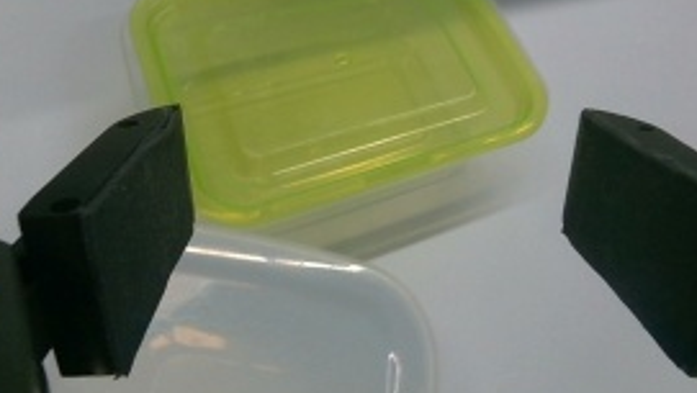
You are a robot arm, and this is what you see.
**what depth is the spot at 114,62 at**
It's about 0.255 meters away.

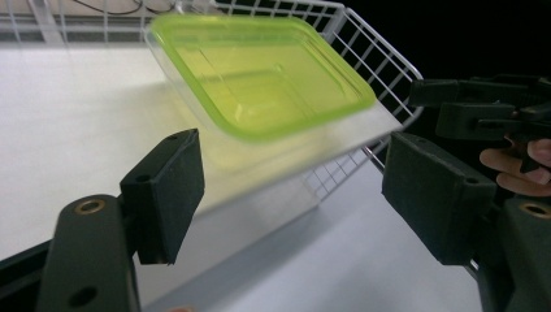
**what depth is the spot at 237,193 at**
It's about 0.179 meters away.

